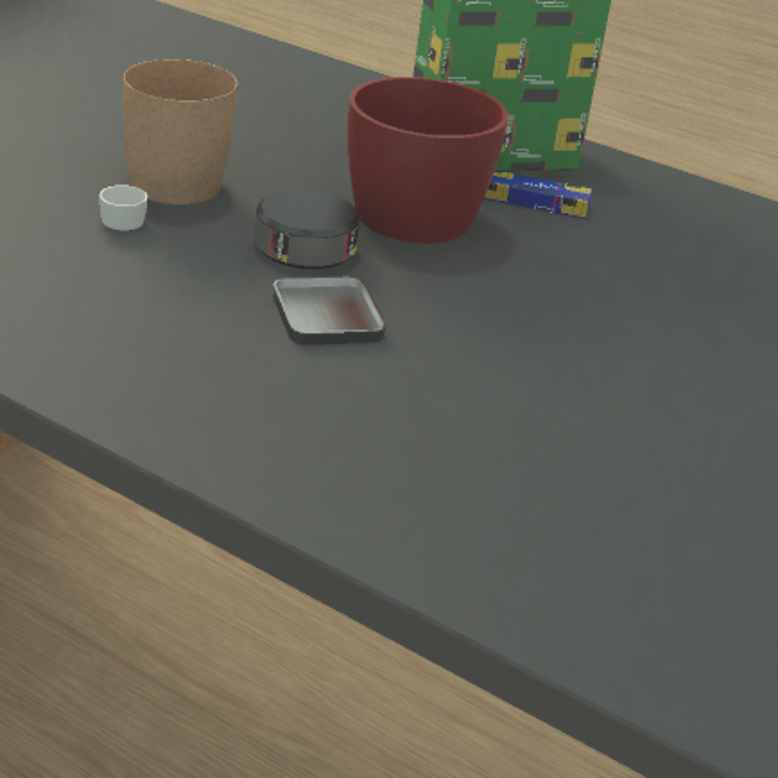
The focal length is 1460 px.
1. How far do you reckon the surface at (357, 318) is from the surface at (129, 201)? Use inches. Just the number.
9.6
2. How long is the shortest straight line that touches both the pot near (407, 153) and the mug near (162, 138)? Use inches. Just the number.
3.8
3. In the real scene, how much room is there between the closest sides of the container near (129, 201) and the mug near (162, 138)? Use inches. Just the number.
0.9
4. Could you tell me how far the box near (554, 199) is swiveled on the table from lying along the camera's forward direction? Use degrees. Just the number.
81
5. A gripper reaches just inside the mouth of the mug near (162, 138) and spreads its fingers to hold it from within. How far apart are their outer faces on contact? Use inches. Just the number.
3.7
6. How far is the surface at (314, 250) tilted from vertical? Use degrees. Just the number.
0
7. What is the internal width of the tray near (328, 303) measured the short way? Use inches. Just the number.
2.7
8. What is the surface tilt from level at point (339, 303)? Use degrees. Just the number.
0
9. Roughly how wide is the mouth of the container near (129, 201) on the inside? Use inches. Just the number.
1.4
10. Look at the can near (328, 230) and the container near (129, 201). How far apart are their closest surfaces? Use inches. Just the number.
3.6
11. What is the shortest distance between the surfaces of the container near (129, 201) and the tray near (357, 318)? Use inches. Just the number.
5.7
